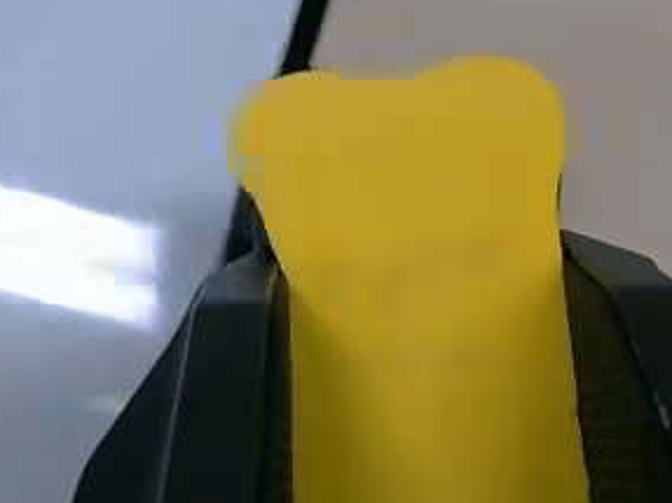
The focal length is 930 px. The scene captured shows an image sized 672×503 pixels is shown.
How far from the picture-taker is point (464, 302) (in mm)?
92

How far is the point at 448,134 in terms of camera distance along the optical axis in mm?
100

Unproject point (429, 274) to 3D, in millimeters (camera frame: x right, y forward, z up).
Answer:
(9, 93, -2)

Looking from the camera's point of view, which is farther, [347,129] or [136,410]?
[347,129]

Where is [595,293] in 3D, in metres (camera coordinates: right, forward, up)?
(0.024, 0.085, -0.004)

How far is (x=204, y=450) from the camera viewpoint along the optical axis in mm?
66

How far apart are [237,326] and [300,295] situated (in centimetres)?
1.3

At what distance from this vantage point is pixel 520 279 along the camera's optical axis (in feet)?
0.305

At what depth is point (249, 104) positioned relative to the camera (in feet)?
0.339

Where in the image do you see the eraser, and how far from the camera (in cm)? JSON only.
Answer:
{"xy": [417, 331], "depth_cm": 9.1}

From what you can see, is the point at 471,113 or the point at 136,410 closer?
the point at 136,410

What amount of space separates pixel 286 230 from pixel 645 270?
35mm

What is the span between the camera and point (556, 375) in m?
0.089

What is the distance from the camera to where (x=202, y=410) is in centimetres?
7.0

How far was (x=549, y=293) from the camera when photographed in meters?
0.093
